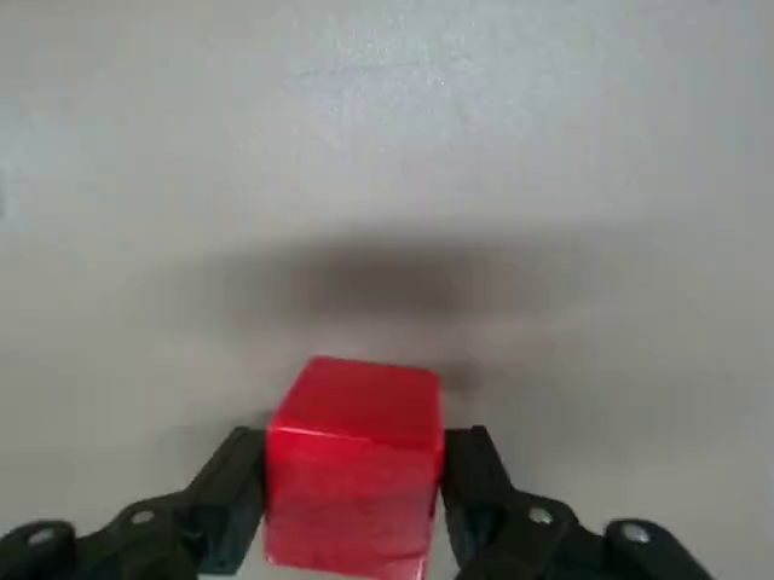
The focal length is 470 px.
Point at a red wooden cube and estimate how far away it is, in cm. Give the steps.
Pixel: (350, 512)
Opposite edges: (266, 458), (438, 479)
Apparent span = √((438 - 266)² + (479 - 458)²) = 173 px
Real span ≈ 4.4 cm
Depth = focal length × real span / apparent span = 470 × 4.4 / 173 = 12.0 cm
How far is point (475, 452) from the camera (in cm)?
12.3
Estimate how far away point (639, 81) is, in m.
0.145
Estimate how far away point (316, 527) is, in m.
0.124
